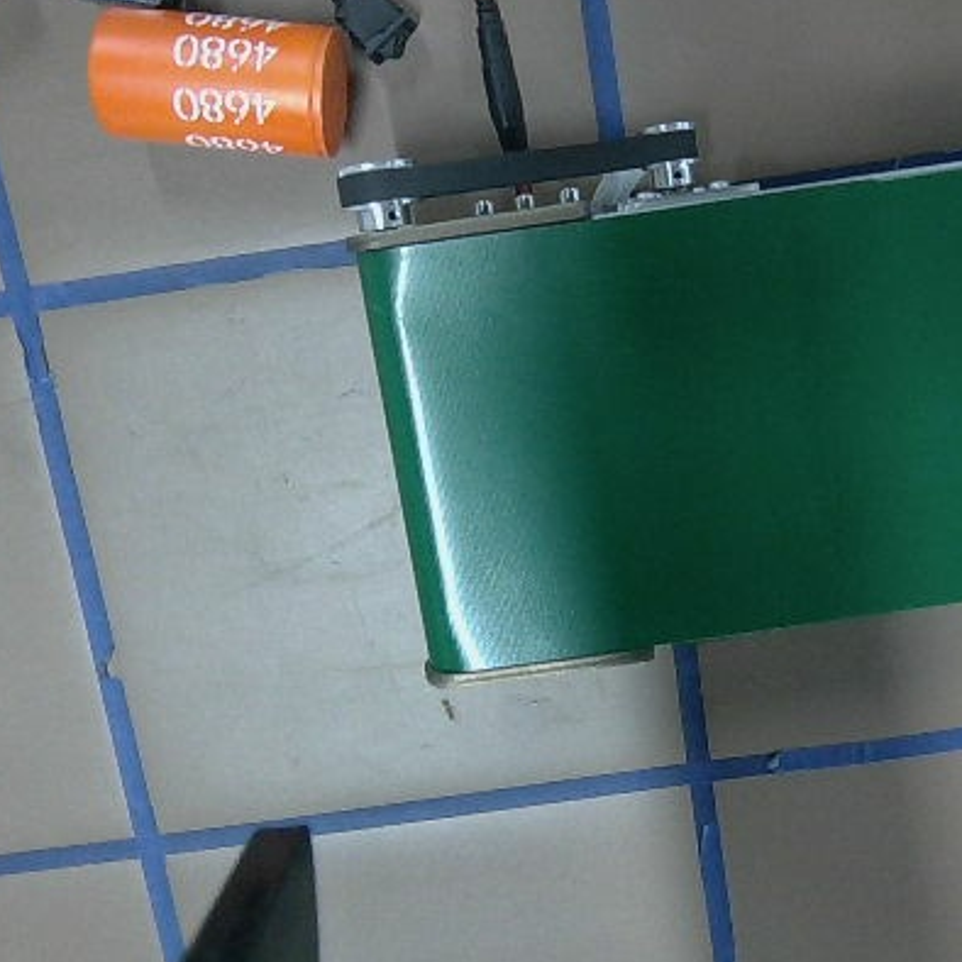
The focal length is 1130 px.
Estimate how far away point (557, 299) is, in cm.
37.2
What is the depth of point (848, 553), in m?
0.39
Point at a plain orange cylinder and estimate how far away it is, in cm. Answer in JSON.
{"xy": [191, 79], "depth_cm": 38.6}
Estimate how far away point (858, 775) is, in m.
0.49
